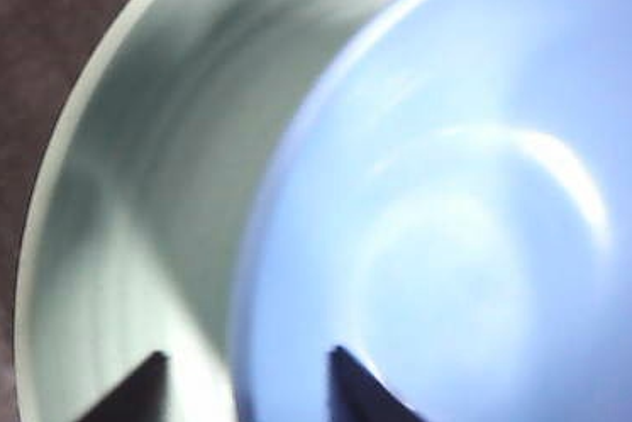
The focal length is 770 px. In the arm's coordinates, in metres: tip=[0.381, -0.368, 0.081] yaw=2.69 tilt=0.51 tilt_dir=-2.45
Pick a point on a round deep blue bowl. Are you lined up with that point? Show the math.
Round deep blue bowl: at (510, 256)
Spot straight below the gripper: (251, 368)
Error right in the image ≈ 0.072 m
Error up in the image ≈ 0.019 m
Image right, in the arm's axes = (cos(yaw), sin(yaw)) = (cos(2.69), sin(2.69)) = (-0.900, 0.436)
Image up, in the arm's axes = (-sin(yaw), cos(yaw)) = (-0.436, -0.900)
Move = error right · image right + error up · image up = 0.072 · (-0.900, 0.436) + 0.019 · (-0.436, -0.900) = (-0.073, 0.014) m
Goal = tip + move = (0.381, -0.368) + (-0.073, 0.014) = (0.308, -0.354) m
Length of the move = √((-0.073)² + 0.014²) = 0.074 m
Lined up (within 0.02 m)? 0.074 ≥ 0.02, so no
